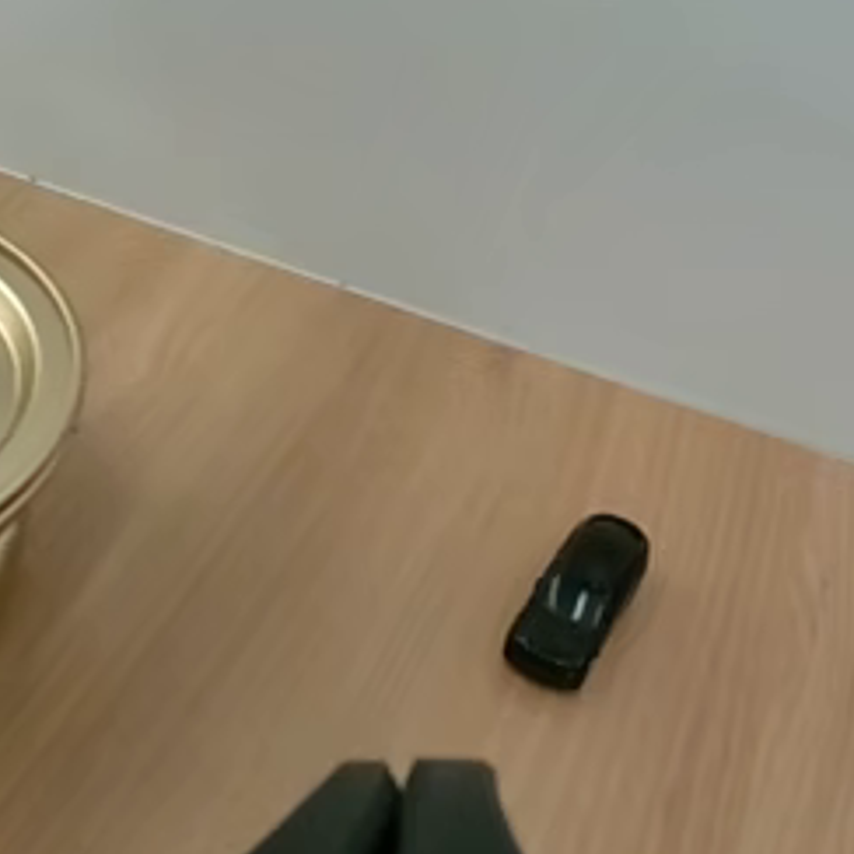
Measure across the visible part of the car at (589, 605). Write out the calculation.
True size ≈ 2.7 cm
Opposite edges: (540, 577), (616, 621)
Apparent size = √((616 - 540)² + (621 - 577)²) = 88 px
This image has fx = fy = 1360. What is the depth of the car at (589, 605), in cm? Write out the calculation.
Distance from the camera = focal length · true size / apparent size = 1360 · 2.7 / 88 = 41.7 cm
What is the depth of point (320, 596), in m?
0.43
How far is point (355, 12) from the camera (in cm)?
47.5
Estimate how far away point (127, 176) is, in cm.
54.6
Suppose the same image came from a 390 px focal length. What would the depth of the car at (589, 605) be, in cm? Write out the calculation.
Distance from the camera = focal length · true size / apparent size = 390 · 2.7 / 88 = 12.0 cm
